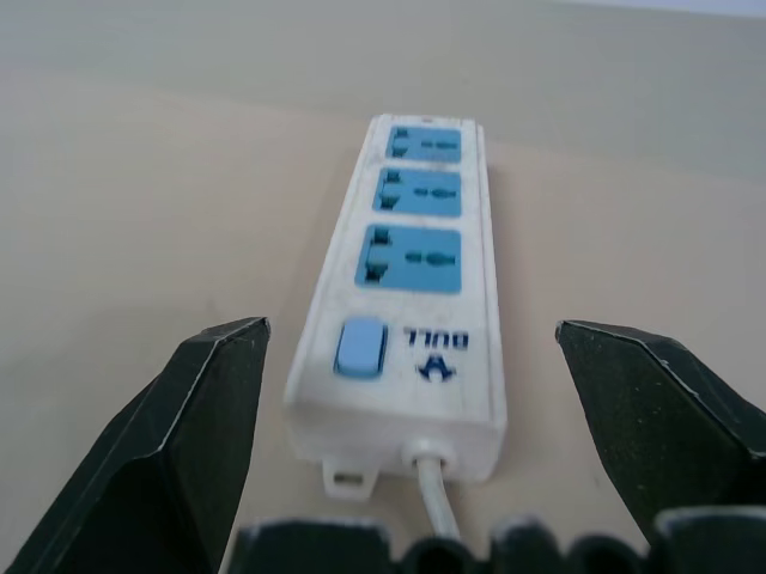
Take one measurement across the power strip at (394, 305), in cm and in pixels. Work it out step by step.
Actual span: about 5.8 cm
Edge pixels: (309, 312), (496, 297)
Span in the image = sqrt((496 - 309)^2 + (312 - 297)^2) = 188 px
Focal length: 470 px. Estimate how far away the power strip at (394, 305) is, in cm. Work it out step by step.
Distance from the camera = focal length * actual span / span in the image = 470 * 5.8 / 188 = 14.5 cm
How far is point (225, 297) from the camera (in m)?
0.19
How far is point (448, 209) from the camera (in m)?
0.18
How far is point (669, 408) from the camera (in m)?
0.07
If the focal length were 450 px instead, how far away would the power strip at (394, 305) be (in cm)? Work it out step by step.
Distance from the camera = focal length * actual span / span in the image = 450 * 5.8 / 188 = 13.9 cm
